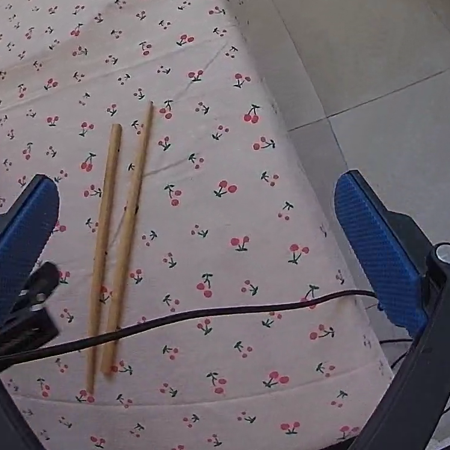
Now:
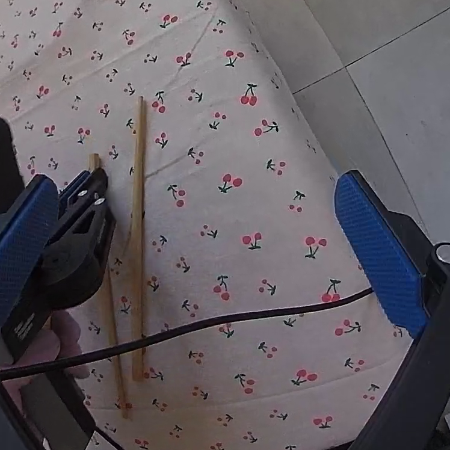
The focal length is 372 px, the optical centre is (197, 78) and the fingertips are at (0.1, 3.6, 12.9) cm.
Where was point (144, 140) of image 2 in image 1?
[147, 141]
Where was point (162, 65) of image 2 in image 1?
[174, 77]
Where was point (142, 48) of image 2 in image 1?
[157, 60]
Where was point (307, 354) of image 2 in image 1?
[280, 356]
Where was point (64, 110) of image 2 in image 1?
[70, 104]
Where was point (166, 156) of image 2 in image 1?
[167, 158]
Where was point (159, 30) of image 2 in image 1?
[175, 47]
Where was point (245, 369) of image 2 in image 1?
[218, 368]
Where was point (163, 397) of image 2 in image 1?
[130, 392]
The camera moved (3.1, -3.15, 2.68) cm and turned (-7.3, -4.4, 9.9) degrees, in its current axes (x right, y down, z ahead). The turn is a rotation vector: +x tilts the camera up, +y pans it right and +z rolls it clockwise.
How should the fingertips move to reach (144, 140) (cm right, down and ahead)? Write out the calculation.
In image 1: (147, 141)
Lens distortion: small
Corrected for the turn = (147, 141) rotated by (7.3, 4.4, -9.9) degrees = (184, 98)
Disparity in y = 98 - 140 = -42 px
Pixels from centre = 98 - 78 = 20 px
Depth = (focal length × move down - pixels from centre × move ahead) / disparity = (372 × (-3.15) - 20 × 2.68) / (-42) = (-1171.8 - 53.6) / (-42) = -1225.4 / (-42) = 29.2 cm
Right of the camera = (x - centre x) × depth / focal length = (144 - 197) × 29.2 / 372 = -4.2 cm
Down from the camera = (y - centre y) × depth / focal length = (140 - 78) × 29.2 / 372 = 4.9 cm
Offset = (right, down, depth) - fingertips = (-4.2, 4.9, 29.2) - (0.1, 3.6, 12.9) = (-4.3, 1.3, 16.3) cm
If I closed now, would that point be between the fingertips? no
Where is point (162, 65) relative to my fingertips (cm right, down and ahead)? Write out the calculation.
In image 1: (174, 77)
Lens distortion: small
Corrected for the turn = (174, 77) rotated by (7.3, 4.4, -9.9) degrees = (198, 31)
Disparity in x = 198 - 162 = 36 px
Pixels from centre = 198 - 197 = 1 px
Depth = (focal length × move right - pixels from centre × move ahead) / disparity = (372 × 3.1 - 1 × 2.68) / 36 = (1153.2 - 2.68) / 36 = 1150.52 / 36 = 32.0 cm
Right of the camera = (x - centre x) × depth / focal length = (162 - 197) × 32.0 / 372 = -3.0 cm
Down from the camera = (y - centre y) × depth / focal length = (65 - 78) × 32.0 / 372 = -1.1 cm
Offset = (right, down, depth) - fingertips = (-3.0, -1.1, 32.0) - (0.1, 3.6, 12.9) = (-3.1, -4.7, 19.1) cm
If I closed now, would that point be between the fingertips? no
